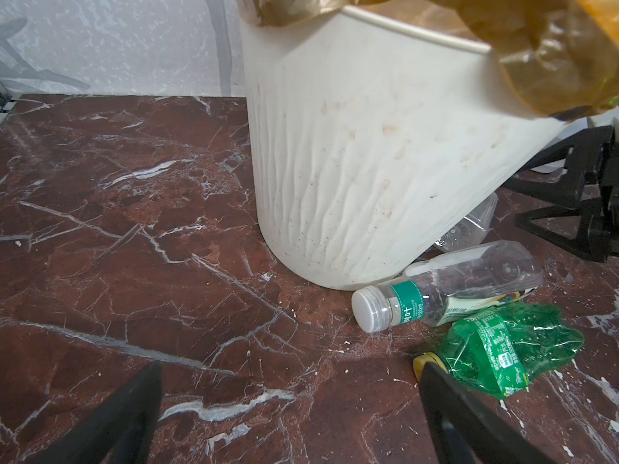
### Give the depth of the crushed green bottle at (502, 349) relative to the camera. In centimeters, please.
Approximately 25.9 centimeters.

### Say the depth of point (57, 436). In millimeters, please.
Approximately 193 millimeters.

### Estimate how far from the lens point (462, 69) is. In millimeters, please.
Approximately 108 millimeters.

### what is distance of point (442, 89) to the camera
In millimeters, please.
Approximately 115 millimeters.

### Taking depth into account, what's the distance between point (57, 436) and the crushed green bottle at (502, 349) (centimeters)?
Approximately 39.1 centimeters.

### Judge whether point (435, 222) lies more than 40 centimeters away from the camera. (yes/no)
No.

